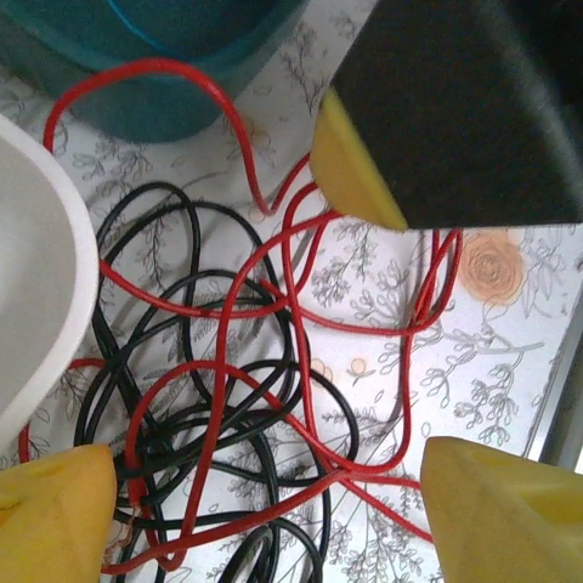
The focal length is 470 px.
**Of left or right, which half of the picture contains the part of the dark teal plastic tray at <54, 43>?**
left

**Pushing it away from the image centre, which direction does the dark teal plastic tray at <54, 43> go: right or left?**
left

